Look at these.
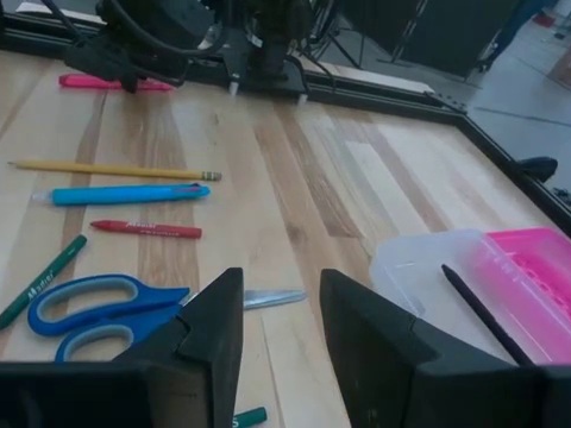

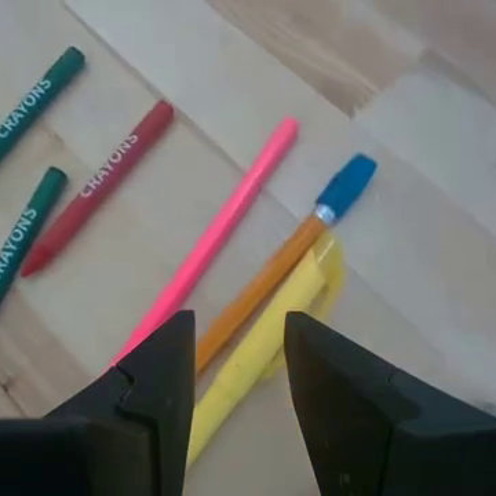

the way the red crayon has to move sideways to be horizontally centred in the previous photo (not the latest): right.
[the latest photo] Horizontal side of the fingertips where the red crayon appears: left
